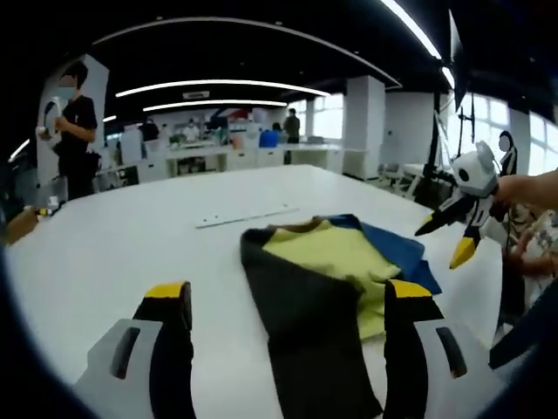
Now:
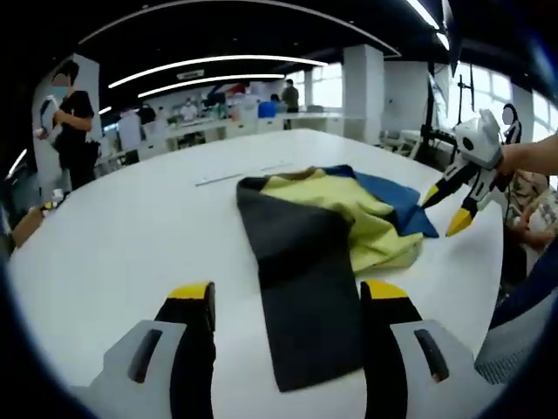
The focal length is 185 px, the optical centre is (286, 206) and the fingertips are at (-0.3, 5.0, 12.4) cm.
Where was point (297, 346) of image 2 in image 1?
[306, 408]
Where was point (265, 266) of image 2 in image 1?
[275, 336]
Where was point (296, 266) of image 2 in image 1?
[306, 336]
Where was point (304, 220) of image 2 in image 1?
[312, 287]
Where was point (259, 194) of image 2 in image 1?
[264, 250]
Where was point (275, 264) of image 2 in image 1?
[284, 337]
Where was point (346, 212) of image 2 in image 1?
[356, 284]
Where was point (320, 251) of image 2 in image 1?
[329, 321]
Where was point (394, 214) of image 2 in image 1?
[401, 274]
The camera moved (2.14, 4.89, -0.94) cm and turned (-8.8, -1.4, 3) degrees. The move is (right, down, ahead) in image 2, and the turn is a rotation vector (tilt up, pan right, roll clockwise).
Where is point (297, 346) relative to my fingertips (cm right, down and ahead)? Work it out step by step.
In image 1: (306, 408)
Lens distortion: too large to triangulate
Depth ~ 12.4 cm
Right of the camera ~ 0.9 cm
Down from the camera ~ 11.8 cm
From the fingertips = (right, down, depth) - fingertips = (0.9, 11.8, 12.4) - (-0.3, 5.0, 12.4) = (1.2, 6.8, 0.0) cm
Between the fingers? no
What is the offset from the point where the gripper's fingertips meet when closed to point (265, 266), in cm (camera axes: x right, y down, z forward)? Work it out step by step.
In image 1: (275, 336)
Lens distortion: too large to triangulate
Depth ~ 18.2 cm
Right of the camera ~ -2.2 cm
Down from the camera ~ 6.1 cm
From the fingertips = (right, down, depth) - fingertips = (-2.2, 6.1, 18.2) - (-0.3, 5.0, 12.4) = (-1.9, 1.1, 5.8) cm
Between the fingers? no
